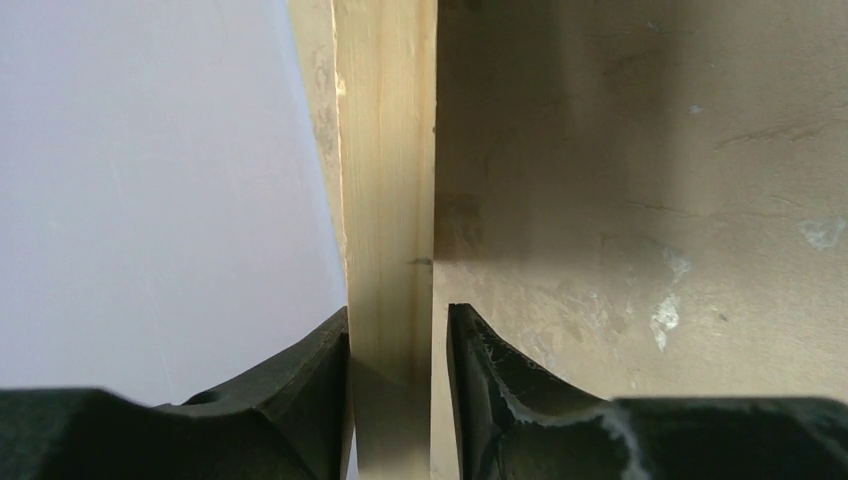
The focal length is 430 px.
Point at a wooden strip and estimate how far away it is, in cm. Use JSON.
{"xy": [384, 27], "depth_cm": 9.0}
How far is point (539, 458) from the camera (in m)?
0.053
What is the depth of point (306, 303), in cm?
62.4
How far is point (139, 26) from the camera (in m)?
0.509
